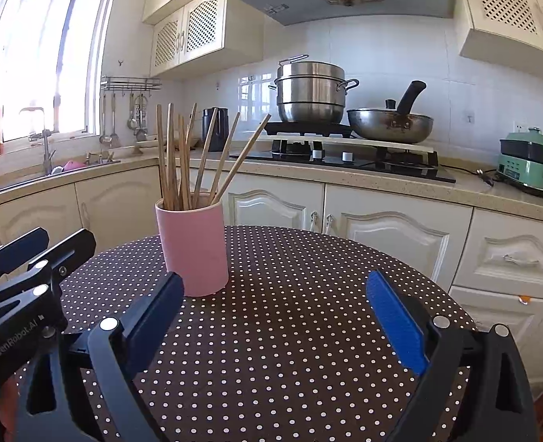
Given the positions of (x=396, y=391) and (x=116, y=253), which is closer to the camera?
(x=396, y=391)

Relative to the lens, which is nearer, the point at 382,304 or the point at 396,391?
the point at 382,304

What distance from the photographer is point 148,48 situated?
1207 mm

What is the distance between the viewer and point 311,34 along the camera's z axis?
1.00 m

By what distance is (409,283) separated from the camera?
28.8 cm

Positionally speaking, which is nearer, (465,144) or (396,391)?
(396,391)

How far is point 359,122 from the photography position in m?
0.71

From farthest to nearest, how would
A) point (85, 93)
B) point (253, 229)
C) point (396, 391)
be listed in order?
point (85, 93) → point (253, 229) → point (396, 391)

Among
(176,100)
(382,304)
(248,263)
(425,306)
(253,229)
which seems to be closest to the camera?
(382,304)

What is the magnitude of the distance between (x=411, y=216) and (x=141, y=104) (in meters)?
1.65

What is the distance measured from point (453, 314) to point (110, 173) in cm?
113.0

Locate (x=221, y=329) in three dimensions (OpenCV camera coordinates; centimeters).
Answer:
(-5.1, 11.1, 22.8)

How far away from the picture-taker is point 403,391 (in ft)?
0.47

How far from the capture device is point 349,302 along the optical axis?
0.874 ft

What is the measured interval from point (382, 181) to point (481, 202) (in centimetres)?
26.4

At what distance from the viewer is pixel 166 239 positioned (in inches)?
10.07

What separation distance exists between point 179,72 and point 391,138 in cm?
136.0

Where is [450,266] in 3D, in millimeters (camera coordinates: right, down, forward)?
(453, 123, 491)

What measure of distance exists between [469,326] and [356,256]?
0.21 m

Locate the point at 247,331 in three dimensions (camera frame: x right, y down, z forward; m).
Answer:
(-0.024, 0.111, 0.228)

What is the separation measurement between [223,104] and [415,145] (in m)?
1.24

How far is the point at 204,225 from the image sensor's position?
0.849 feet

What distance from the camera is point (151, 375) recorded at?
0.531ft
